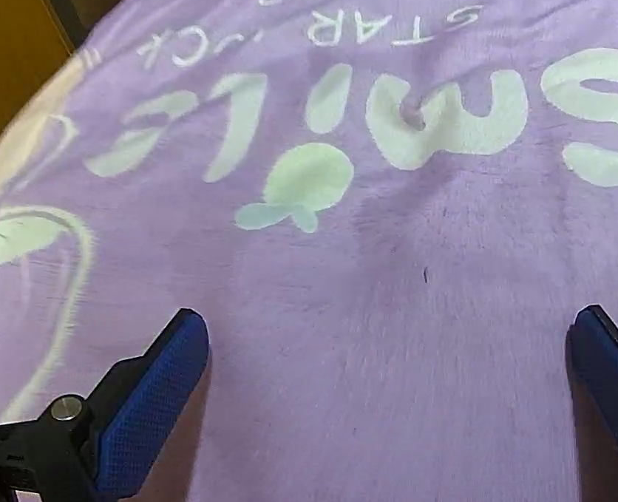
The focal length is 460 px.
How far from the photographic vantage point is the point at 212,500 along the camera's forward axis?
10.7cm

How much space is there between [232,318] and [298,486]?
0.05m

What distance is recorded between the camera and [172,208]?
0.529 feet

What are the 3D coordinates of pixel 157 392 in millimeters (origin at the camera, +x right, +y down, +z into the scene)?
(-34, 31, 93)

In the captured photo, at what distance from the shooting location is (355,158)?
149 millimetres

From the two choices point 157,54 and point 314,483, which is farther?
point 157,54

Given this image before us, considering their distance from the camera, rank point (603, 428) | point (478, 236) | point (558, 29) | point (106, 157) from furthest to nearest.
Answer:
point (106, 157)
point (558, 29)
point (478, 236)
point (603, 428)

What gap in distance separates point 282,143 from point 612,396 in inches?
5.24

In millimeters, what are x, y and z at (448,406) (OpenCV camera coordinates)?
(32, 38, 102)

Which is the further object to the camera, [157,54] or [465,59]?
[157,54]

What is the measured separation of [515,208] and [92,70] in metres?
0.25

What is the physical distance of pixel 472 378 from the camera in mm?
104

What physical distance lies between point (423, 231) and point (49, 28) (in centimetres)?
36.6

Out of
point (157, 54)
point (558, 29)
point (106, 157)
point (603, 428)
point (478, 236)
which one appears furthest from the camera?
point (157, 54)

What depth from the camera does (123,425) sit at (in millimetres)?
77

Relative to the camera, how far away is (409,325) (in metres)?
0.12

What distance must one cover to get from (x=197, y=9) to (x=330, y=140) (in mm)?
158

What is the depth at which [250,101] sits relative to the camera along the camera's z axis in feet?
0.59

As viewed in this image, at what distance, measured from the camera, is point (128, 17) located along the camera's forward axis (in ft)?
0.92

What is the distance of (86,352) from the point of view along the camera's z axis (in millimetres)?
141

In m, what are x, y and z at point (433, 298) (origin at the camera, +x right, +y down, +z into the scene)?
(0.032, 0.013, 0.117)

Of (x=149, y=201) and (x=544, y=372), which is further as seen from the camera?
(x=149, y=201)

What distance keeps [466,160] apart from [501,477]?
0.10 meters
